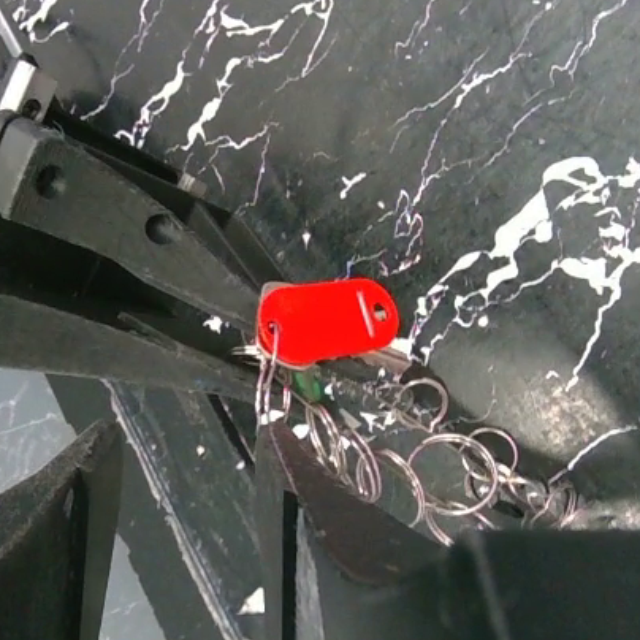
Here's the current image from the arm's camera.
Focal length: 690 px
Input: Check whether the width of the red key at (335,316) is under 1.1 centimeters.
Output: nope
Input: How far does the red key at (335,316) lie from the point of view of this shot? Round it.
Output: 20 centimeters
